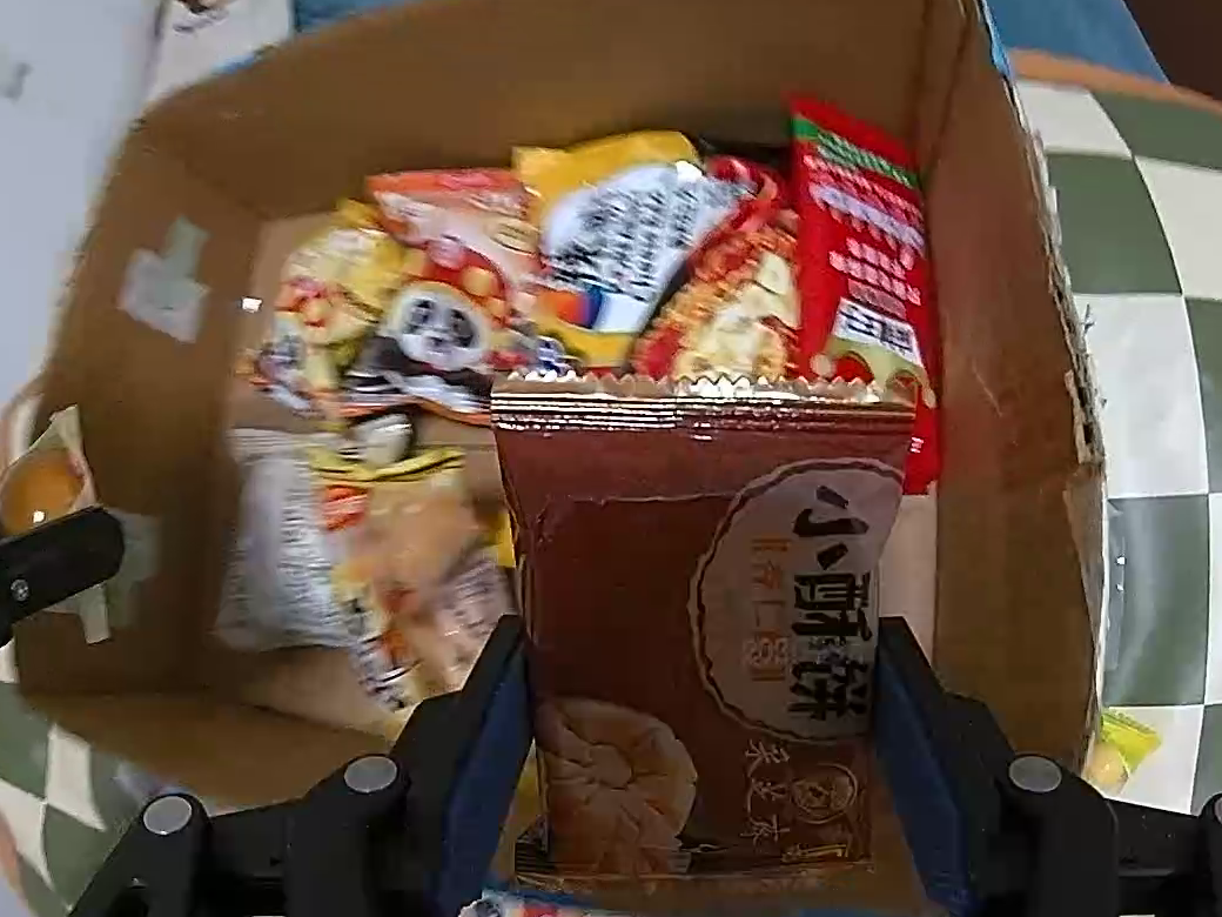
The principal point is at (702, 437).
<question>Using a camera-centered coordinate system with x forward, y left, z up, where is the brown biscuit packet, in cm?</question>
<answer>(10.6, 0.1, -1.2)</answer>
